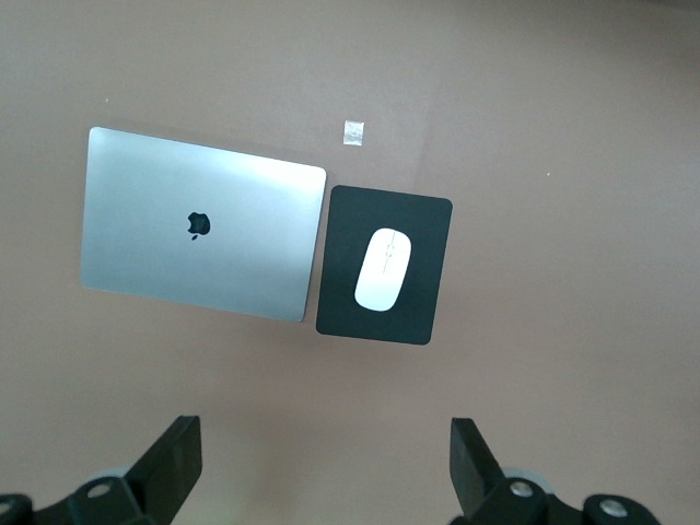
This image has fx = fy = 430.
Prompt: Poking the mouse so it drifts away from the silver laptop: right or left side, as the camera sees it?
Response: left

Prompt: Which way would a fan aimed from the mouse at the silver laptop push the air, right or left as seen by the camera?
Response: left

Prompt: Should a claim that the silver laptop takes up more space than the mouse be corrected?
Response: no

